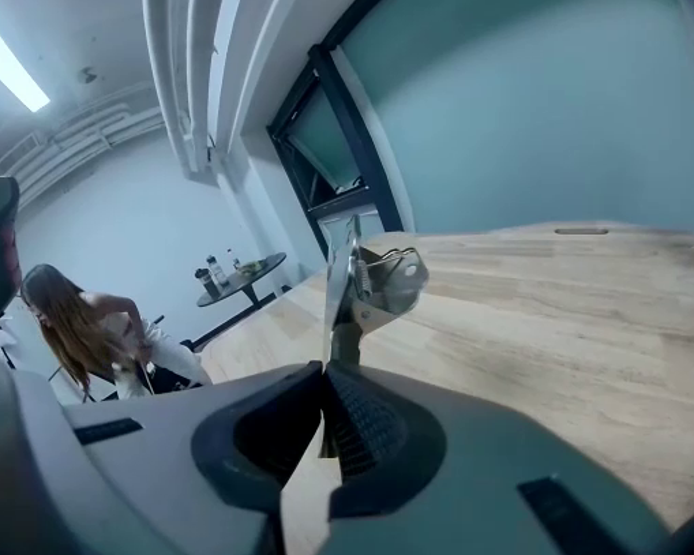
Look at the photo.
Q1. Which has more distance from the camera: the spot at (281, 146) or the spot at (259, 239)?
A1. The spot at (259, 239).

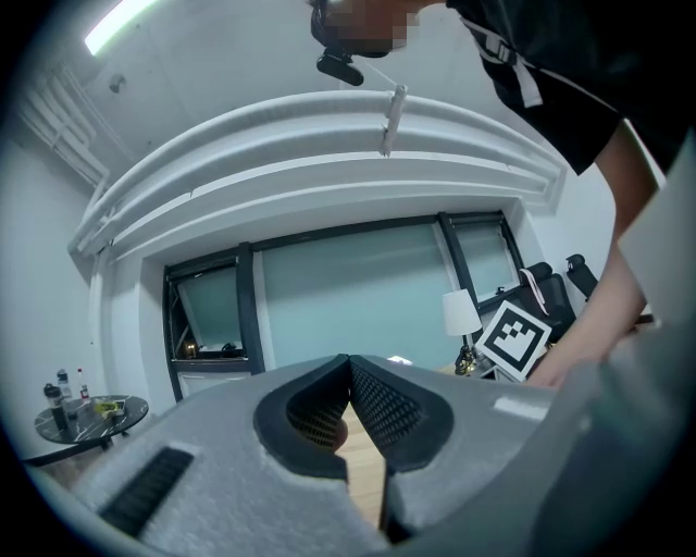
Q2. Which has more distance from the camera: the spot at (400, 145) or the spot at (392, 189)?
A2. The spot at (392, 189).

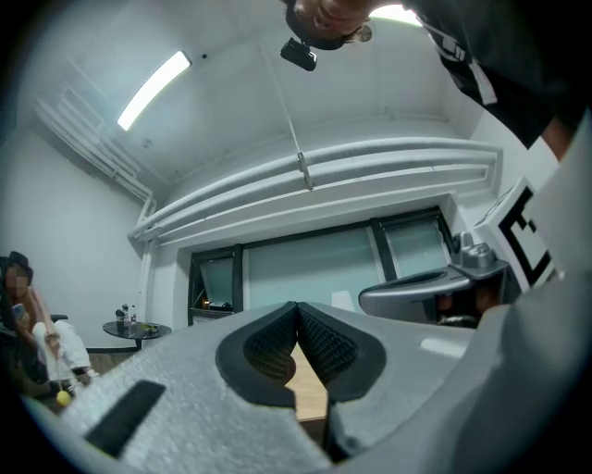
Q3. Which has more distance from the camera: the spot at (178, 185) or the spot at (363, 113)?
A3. The spot at (178, 185).

